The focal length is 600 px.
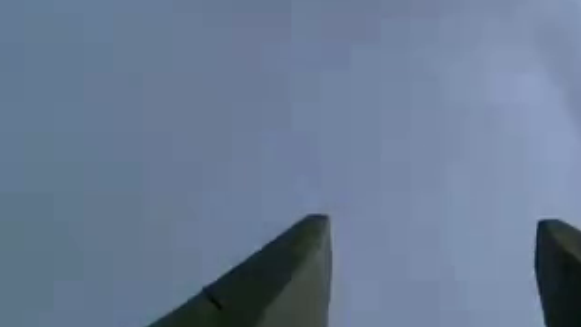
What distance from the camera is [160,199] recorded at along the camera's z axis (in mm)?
144

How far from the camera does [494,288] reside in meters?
0.15

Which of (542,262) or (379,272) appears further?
(379,272)

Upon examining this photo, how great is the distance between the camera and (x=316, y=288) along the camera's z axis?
3.51 inches

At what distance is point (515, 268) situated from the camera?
150 mm

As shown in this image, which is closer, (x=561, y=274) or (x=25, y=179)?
(x=561, y=274)

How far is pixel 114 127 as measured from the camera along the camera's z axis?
0.15m

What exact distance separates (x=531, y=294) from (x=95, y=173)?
11.0 cm

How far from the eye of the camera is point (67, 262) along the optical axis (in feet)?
0.46

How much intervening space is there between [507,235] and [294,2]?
82 mm

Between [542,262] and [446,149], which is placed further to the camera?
[446,149]

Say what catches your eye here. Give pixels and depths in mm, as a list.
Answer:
- blue paper [158,47]: 150 mm

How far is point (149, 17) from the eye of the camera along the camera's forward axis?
15.1 centimetres

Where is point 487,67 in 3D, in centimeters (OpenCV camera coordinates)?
(5.4, -2.6, 15.8)

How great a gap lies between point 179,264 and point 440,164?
68 mm

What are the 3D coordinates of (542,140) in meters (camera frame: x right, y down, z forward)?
(0.069, -0.006, 0.157)

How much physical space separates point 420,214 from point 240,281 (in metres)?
0.08

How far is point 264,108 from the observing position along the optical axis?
0.15 m
